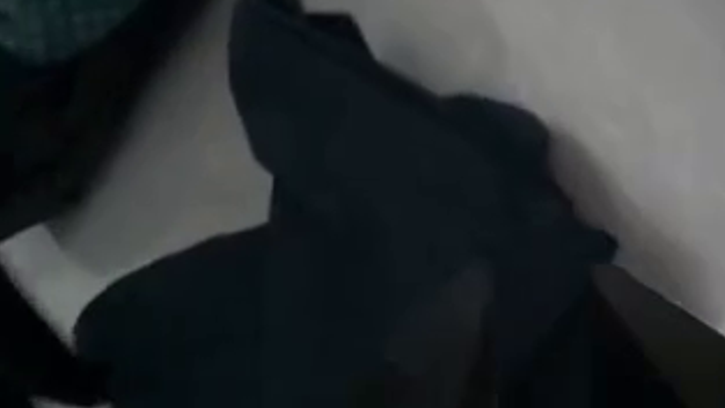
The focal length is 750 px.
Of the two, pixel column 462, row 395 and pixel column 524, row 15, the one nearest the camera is pixel column 462, row 395.
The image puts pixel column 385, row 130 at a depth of 231mm.
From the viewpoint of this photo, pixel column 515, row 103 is 233mm away.
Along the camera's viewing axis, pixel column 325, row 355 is 250mm out.
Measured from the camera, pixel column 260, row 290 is 268mm away.
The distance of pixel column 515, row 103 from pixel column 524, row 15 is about 30mm.
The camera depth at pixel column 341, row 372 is 245mm.
